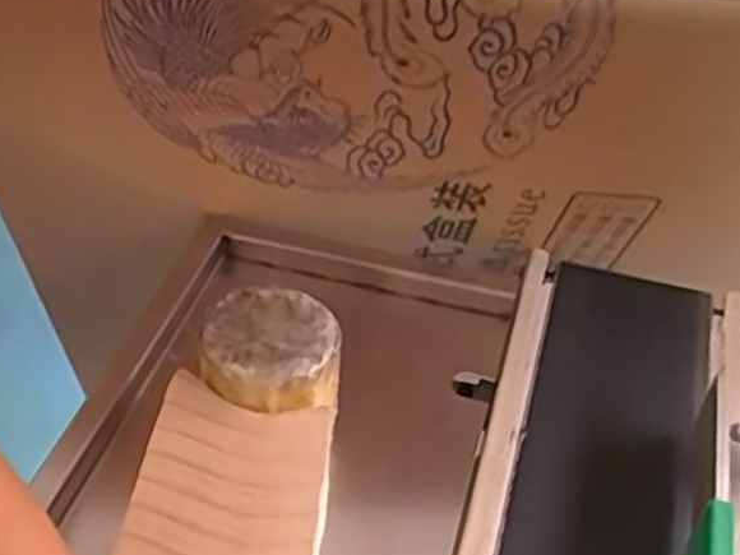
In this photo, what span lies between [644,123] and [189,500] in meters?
0.38

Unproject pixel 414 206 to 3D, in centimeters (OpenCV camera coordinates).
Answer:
(3.3, -5.5, 72.5)

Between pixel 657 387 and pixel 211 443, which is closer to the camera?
pixel 211 443

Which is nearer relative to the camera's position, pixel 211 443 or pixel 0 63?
pixel 211 443

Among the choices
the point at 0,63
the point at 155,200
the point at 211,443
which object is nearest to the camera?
the point at 211,443

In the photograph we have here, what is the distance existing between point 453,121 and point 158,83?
0.634ft

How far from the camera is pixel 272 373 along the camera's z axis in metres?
0.50

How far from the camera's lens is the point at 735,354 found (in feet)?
2.42

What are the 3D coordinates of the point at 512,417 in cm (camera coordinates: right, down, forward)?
(9.5, 9.5, 62.5)

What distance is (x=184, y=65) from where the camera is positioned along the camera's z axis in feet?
1.86

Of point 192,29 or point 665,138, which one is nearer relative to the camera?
point 192,29

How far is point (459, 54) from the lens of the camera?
22.16 inches

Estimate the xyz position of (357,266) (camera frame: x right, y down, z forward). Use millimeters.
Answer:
(-10, -8, 705)

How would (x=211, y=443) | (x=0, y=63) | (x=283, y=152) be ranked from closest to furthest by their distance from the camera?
(x=211, y=443) → (x=0, y=63) → (x=283, y=152)

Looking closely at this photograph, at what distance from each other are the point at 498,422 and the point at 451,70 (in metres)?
0.23

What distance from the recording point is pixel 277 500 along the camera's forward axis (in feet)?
1.55

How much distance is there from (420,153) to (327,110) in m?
0.08

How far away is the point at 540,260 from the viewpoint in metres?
0.76

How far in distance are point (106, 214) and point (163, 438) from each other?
30.4 centimetres

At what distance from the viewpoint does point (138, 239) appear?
30.54 inches

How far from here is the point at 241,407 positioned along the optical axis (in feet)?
1.68

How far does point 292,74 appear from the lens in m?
0.58

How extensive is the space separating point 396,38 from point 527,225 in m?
0.23
